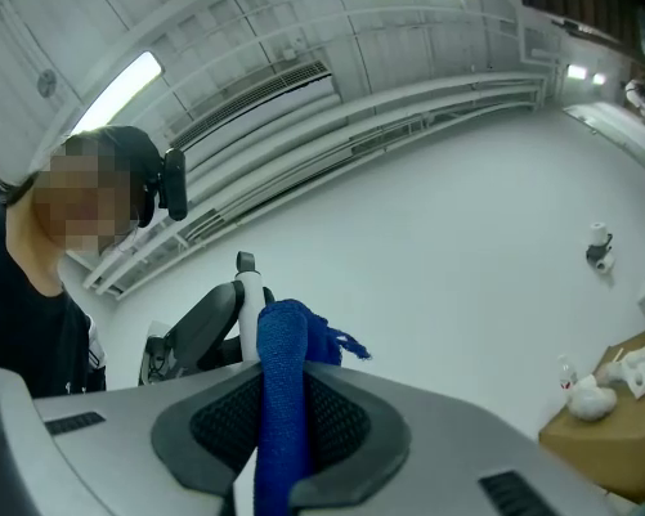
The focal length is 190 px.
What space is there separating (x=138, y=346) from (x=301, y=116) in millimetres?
2334

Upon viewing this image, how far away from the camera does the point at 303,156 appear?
135.6 centimetres

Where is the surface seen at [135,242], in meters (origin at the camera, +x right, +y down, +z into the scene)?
(-1.682, -0.167, 1.286)

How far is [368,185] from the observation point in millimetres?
1430

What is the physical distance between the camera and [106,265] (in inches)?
48.61

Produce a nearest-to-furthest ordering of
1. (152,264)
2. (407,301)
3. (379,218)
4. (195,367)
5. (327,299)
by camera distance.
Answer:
(195,367)
(407,301)
(327,299)
(379,218)
(152,264)

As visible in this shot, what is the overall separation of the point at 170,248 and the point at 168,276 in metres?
0.39

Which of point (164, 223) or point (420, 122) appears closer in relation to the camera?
point (164, 223)

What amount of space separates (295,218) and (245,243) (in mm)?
449

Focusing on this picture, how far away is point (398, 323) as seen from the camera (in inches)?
32.10

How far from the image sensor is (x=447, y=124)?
146.0 cm

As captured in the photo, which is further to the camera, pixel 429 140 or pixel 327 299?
pixel 429 140

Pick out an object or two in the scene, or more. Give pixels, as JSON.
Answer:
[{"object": "blue cloth", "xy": [282, 355]}]

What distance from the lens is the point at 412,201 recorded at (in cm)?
122.4

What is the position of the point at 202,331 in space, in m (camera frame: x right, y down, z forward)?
(-0.087, 0.054, 0.120)

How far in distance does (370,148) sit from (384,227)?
91.7 cm

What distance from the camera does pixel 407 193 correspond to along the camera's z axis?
127.8cm

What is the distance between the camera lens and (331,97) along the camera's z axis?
119.7cm
